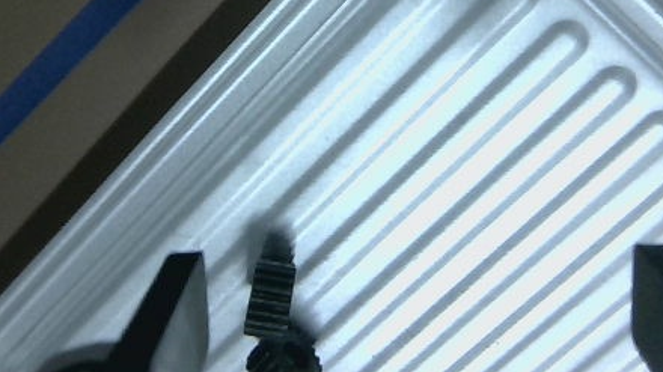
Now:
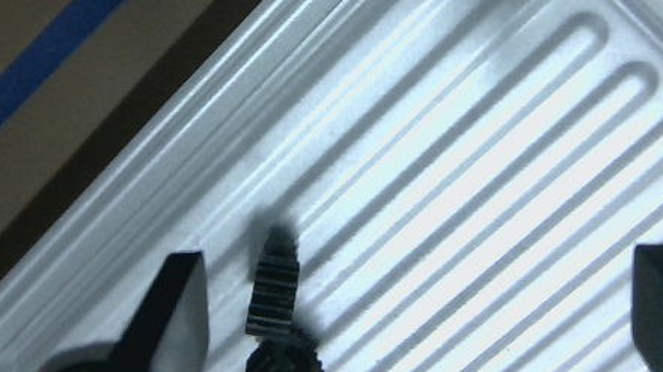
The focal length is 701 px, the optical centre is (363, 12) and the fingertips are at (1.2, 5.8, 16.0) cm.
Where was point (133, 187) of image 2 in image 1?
[135, 194]
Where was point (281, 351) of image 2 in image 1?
[279, 348]
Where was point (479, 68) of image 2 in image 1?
[466, 74]
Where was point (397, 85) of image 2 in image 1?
[388, 91]
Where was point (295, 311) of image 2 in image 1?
[293, 310]
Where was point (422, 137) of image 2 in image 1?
[413, 141]
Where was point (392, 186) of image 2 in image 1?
[385, 187]
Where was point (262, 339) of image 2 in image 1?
[261, 337]
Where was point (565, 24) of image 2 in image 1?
[548, 32]
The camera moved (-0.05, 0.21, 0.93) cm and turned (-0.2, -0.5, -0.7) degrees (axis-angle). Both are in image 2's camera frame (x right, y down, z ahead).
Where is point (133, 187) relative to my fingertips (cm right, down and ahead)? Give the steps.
Same point in image 1: (135, 194)
Lens distortion: small
With the camera's turn undone = (135, 194) rotated by (0.2, 0.5, 0.7) degrees = (140, 188)
Disparity in x = 140 - 133 = 7 px, too small to triangulate
Depth ~ 20.1 cm
Right of the camera = (x - centre x) * depth / focal length = (133 - 363) * 20.1 / 701 = -6.6 cm
Down from the camera = (y - centre y) * depth / focal length = (187 - 12) * 20.1 / 701 = 5.0 cm
From the fingertips = (right, down, depth) - fingertips = (-6.6, 5.0, 20.1) - (1.2, 5.8, 16.0) = (-7.8, -0.8, 4.1) cm
Between the fingers? no
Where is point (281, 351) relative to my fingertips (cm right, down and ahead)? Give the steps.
Same point in image 1: (279, 348)
Lens distortion: small
With the camera's turn undone = (279, 348) rotated by (0.2, 0.5, 0.7) degrees = (281, 344)
Disparity in y = 344 - 351 = -7 px, too small to triangulate
Depth ~ 20.1 cm
Right of the camera = (x - centre x) * depth / focal length = (281 - 363) * 20.1 / 701 = -2.4 cm
Down from the camera = (y - centre y) * depth / focal length = (351 - 12) * 20.1 / 701 = 9.7 cm
From the fingertips = (right, down, depth) - fingertips = (-2.4, 9.7, 20.1) - (1.2, 5.8, 16.0) = (-3.6, 3.9, 4.1) cm
Between the fingers? no
